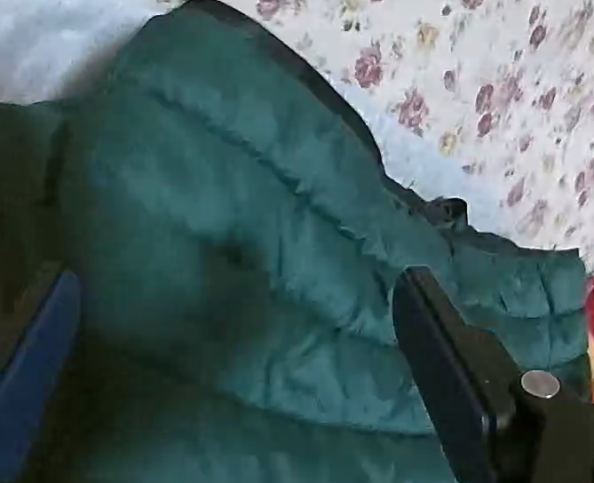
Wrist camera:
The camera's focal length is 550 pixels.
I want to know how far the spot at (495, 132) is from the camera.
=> 49.2 centimeters
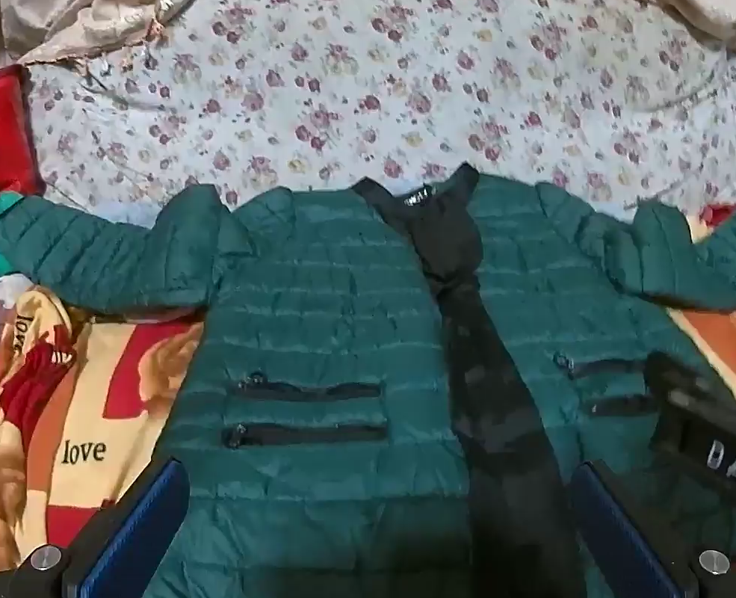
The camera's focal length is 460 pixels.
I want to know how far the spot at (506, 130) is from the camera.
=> 65.6 centimeters
